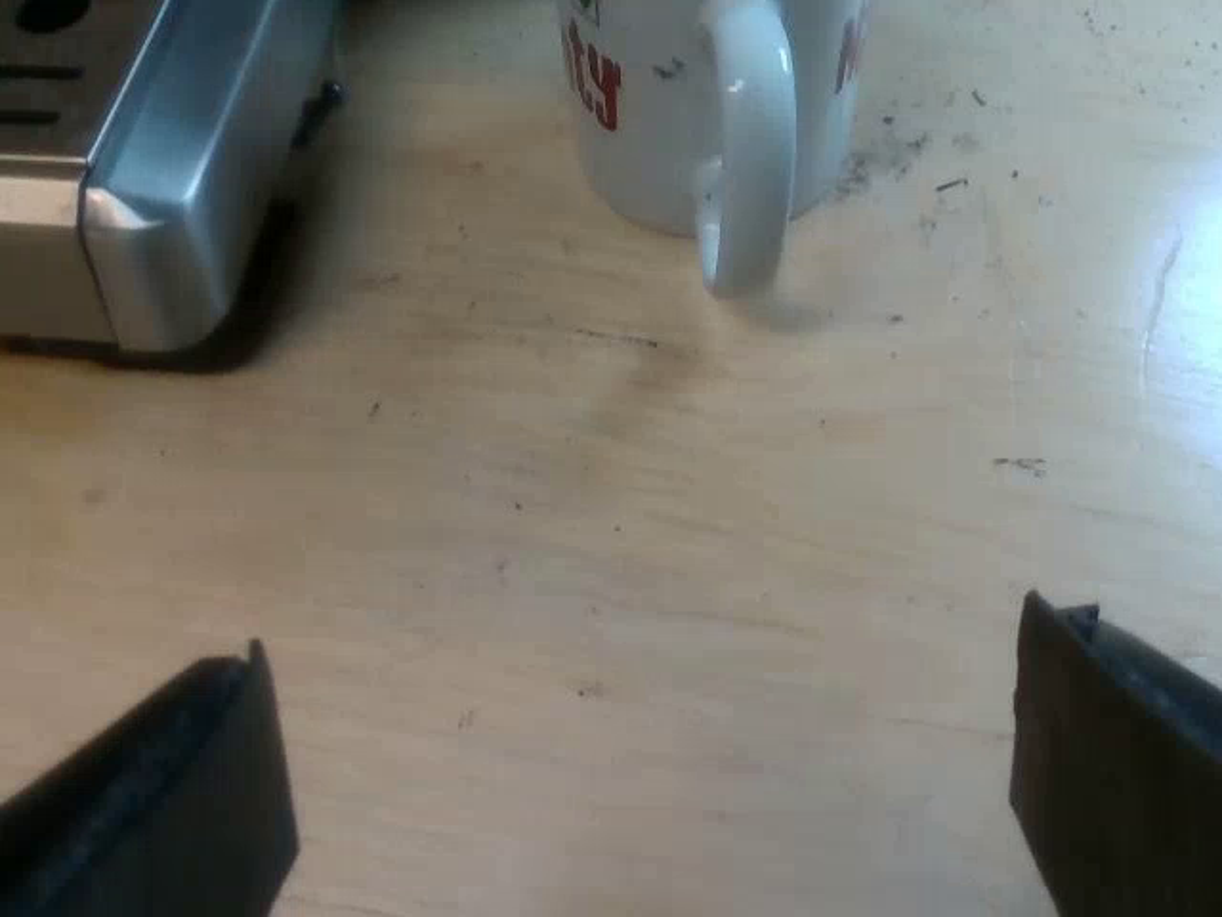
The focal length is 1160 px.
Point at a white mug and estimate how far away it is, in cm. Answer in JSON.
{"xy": [684, 119], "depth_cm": 29.1}
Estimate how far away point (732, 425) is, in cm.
30.1
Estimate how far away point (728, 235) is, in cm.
27.3
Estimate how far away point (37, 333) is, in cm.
29.9
